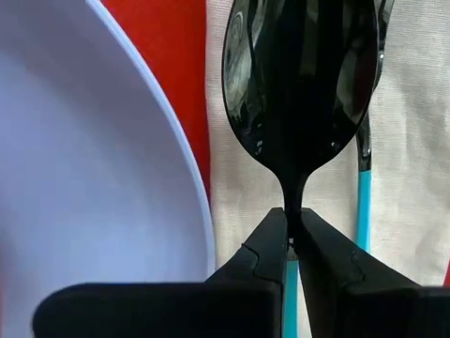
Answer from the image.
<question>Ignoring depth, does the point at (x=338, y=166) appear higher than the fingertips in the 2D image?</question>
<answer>Yes.</answer>
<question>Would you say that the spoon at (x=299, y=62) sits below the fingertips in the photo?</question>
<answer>No.</answer>
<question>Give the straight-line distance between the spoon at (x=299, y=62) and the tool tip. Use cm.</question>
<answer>Approx. 5.5 cm.</answer>
